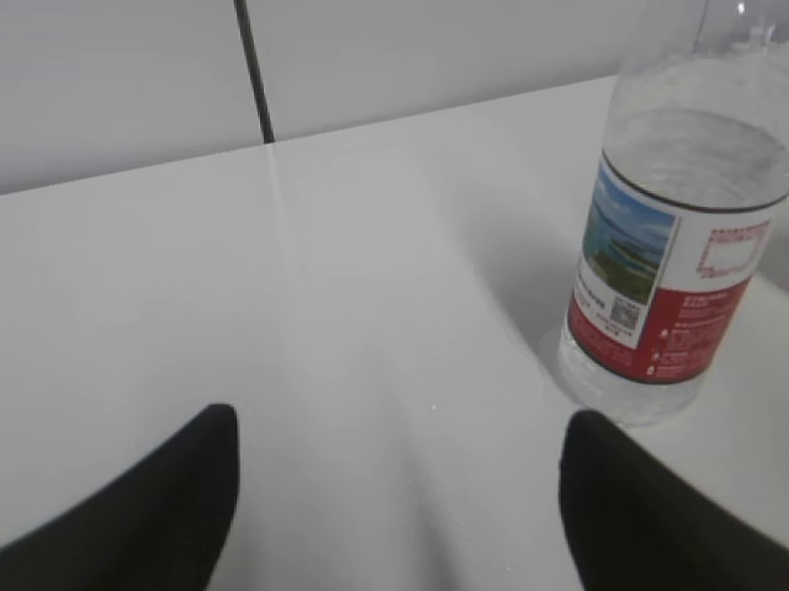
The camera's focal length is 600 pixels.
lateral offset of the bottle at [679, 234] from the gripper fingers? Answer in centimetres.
right 8.9 centimetres
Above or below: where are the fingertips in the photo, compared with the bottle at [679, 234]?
below
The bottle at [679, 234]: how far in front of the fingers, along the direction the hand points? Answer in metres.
0.089 metres
